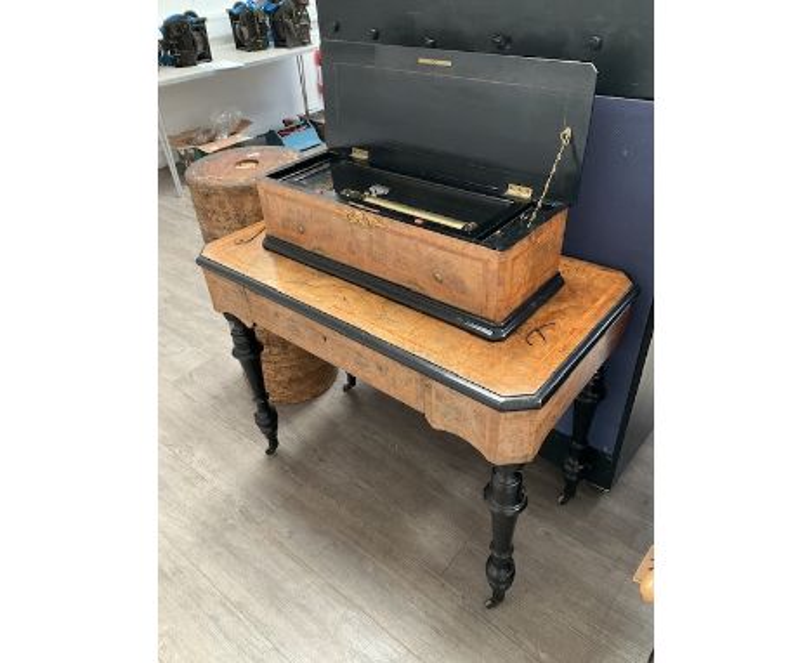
Q: width check, the burl walnut table vs 1.2 m: is it wider
(yes/no)
A: no
Q: Can you tell how far the burl walnut table is from the camera? Tell me briefly.
A: That's 1.6 m.
Q: What's the music box case's width? Tell me briefly.
A: 0.7 m or so.
Q: What is the true length of the open lid located at (460, 117), not its size in pixels? Tell me briefly.
A: 0.6 m, roughly.
Q: What's the distance from my viewpoint to the open lid located at (460, 117)? Tell me briefly.
A: The camera is 1.8 m from the open lid located at (460, 117).
Q: In this picture, how far from the camera is the music box case? Tell me briefly.
A: The music box case sits about 1.9 m away.
